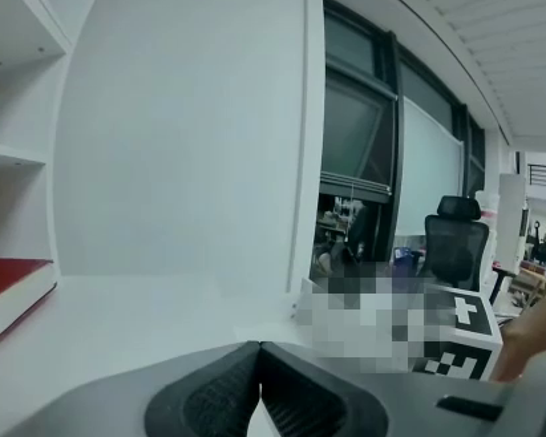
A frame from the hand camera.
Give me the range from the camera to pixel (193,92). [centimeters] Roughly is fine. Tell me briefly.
Pixel (193,92) sits about 65 cm away.
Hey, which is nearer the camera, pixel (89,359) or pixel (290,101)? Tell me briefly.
That would be pixel (89,359).
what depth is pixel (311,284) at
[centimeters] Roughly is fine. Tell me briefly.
Pixel (311,284) sits about 49 cm away.
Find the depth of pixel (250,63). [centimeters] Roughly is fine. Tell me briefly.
That's 72 cm.
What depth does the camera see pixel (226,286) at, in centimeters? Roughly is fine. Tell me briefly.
Somewhere near 77 cm.
